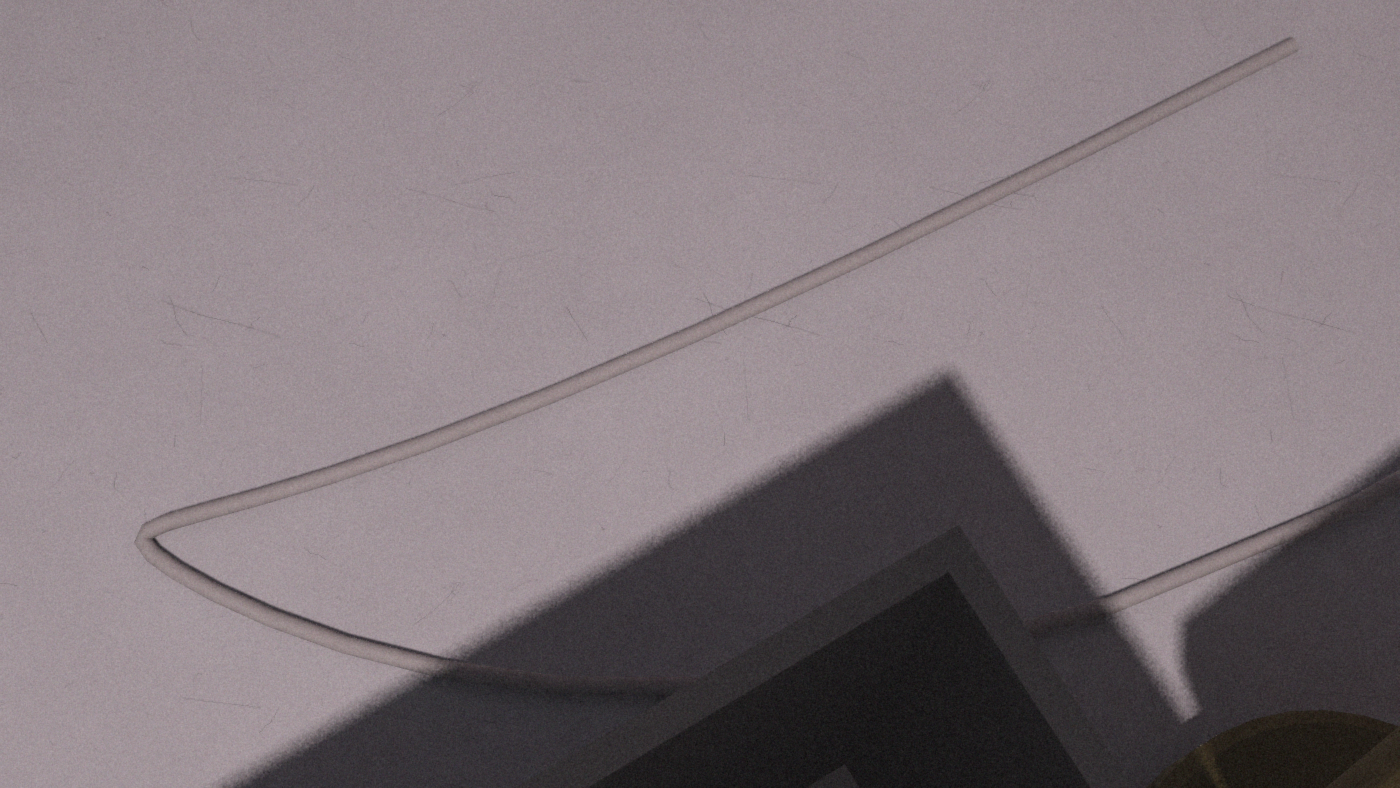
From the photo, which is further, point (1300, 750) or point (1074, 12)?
point (1074, 12)

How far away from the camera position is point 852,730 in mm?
453

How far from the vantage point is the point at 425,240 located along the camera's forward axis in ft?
1.89

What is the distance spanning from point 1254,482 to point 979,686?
0.24m

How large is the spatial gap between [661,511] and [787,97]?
0.14 metres

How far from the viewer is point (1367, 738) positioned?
491 mm

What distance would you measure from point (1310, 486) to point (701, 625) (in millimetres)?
182

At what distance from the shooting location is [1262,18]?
603 millimetres

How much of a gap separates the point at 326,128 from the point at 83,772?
8.09 inches

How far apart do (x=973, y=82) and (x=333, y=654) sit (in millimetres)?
263

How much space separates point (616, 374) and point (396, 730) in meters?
0.12

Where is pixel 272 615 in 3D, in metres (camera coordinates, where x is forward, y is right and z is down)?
(0.531, -0.120, 0.062)

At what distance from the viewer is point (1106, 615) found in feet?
1.75

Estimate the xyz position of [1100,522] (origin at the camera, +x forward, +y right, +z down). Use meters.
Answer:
(0.547, 0.116, 0.037)

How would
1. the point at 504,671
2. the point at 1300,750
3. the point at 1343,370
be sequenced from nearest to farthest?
the point at 1300,750, the point at 504,671, the point at 1343,370

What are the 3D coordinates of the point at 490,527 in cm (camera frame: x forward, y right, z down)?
(54.5, -6.0, 3.8)

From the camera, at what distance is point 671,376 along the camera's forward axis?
561 millimetres

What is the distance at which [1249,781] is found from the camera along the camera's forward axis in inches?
19.20

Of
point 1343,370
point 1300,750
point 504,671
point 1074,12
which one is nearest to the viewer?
point 1300,750

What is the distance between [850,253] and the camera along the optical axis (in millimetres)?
571

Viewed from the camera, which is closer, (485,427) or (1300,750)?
(1300,750)

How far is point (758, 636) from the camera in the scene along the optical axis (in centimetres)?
53.5
